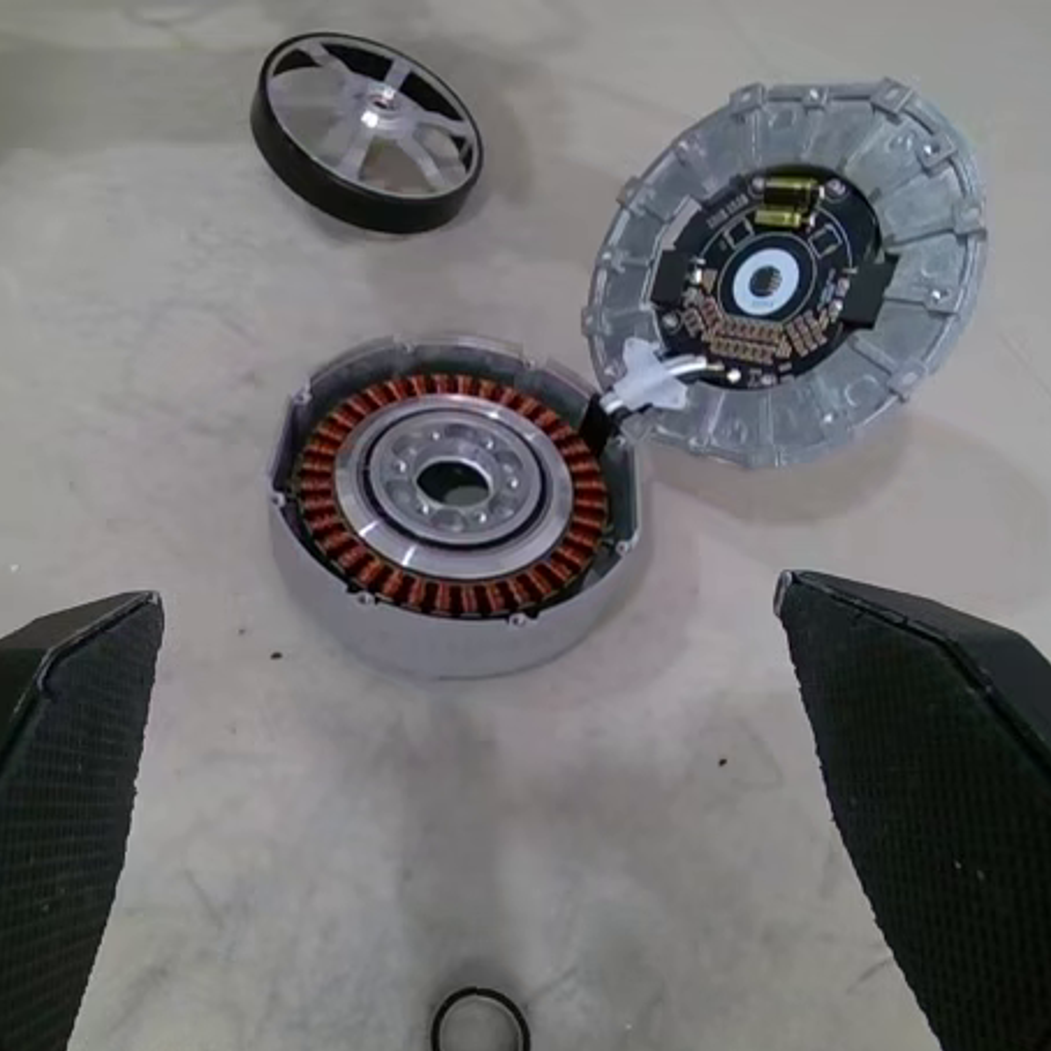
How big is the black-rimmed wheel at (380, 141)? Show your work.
True size ~ 8.3 cm
Opposite edges: (260, 81), (471, 187)
Size in pixels = sqrt((471 - 260)**2 + (187 - 81)**2) = 236 px
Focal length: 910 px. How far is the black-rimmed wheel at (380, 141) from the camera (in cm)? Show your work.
Distance = focal length * true size / size in pixels = 910 * 8.3 / 236 = 32.0 cm
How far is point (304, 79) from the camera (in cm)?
32.6
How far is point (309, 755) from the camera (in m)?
0.21
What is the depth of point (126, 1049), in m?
0.17
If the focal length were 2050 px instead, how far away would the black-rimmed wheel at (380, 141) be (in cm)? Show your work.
Distance = focal length * true size / size in pixels = 2050 * 8.3 / 236 = 72.1 cm
